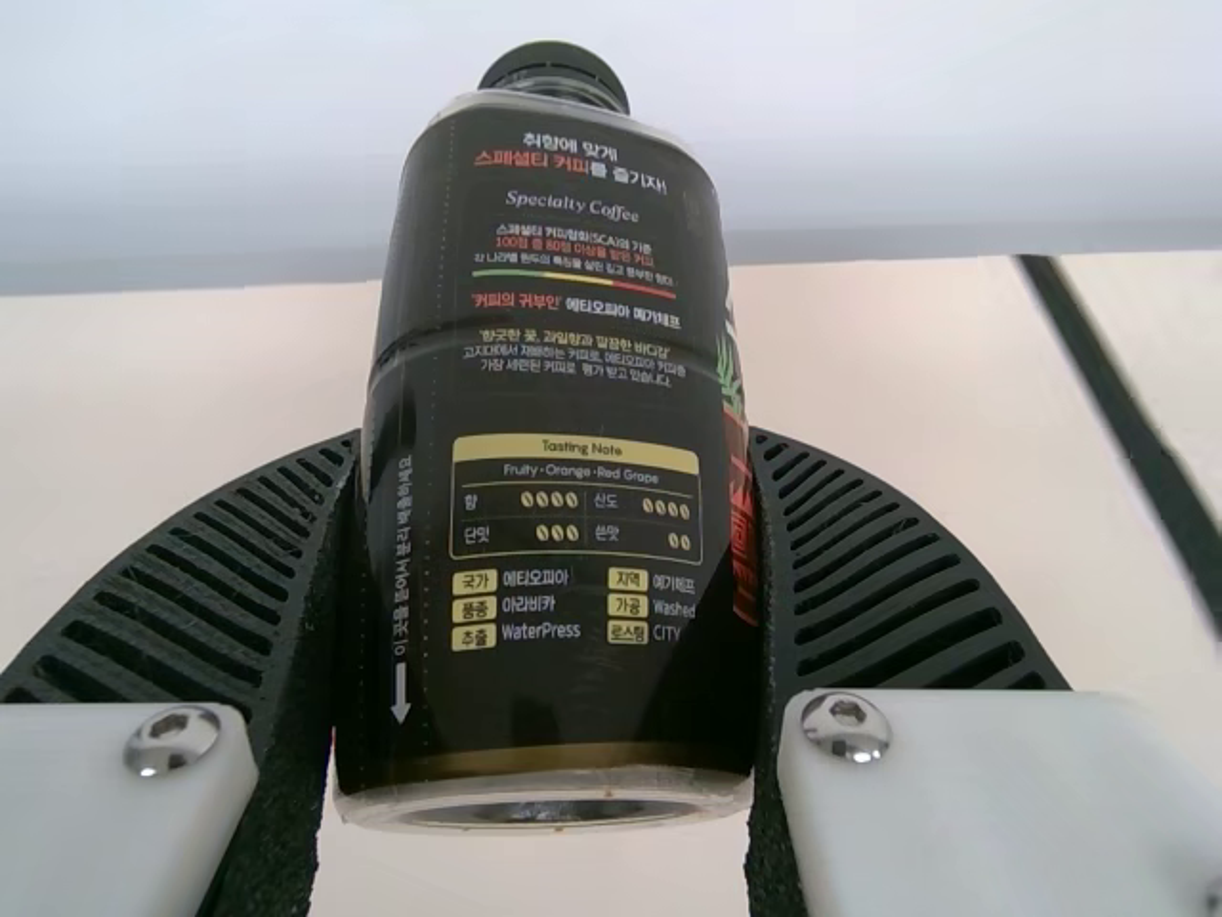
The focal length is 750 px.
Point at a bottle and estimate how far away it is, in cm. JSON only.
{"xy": [548, 621], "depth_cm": 8.4}
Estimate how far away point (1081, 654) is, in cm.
23.4
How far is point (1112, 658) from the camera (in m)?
0.232
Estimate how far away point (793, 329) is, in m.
0.322
